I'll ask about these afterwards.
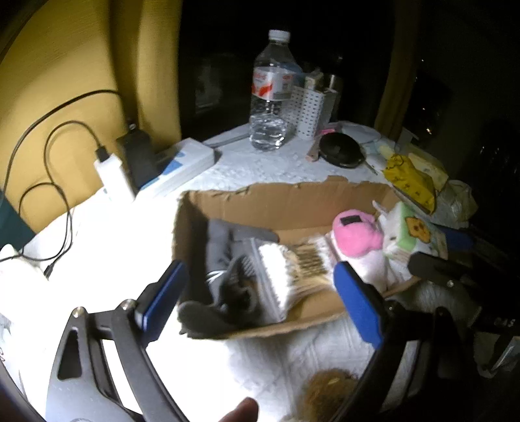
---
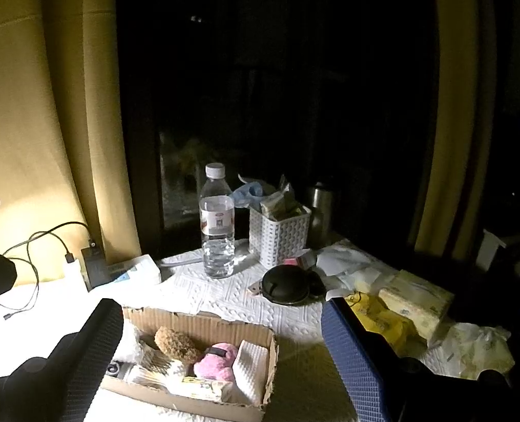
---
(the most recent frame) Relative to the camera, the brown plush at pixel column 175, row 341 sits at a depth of 37.3 cm.
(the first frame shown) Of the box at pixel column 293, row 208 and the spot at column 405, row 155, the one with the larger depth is the spot at column 405, row 155.
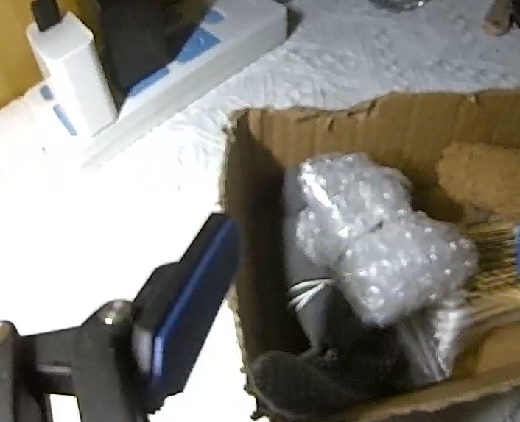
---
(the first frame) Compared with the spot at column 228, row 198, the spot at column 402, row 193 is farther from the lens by 14.1 cm.
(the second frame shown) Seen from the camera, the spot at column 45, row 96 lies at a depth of 34.3 cm.
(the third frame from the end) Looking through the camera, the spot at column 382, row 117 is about 62.8 cm away.
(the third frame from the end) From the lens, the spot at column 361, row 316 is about 7.3 cm away.
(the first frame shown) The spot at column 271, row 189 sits 19.4 cm from the camera.
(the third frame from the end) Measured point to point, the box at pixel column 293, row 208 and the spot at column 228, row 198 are 7.3 cm apart.
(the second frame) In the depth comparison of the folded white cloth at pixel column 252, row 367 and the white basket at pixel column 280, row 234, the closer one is the folded white cloth.
